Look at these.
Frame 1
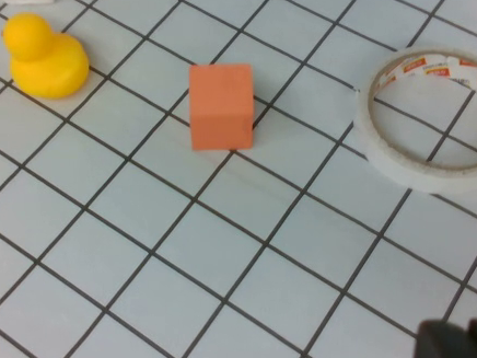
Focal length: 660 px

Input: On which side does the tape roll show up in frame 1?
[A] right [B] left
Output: [A]
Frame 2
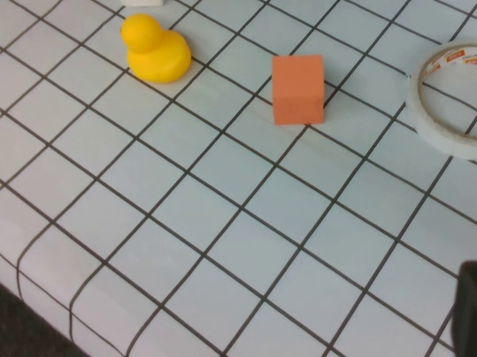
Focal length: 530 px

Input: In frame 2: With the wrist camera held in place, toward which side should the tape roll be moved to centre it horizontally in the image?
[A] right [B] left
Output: [B]
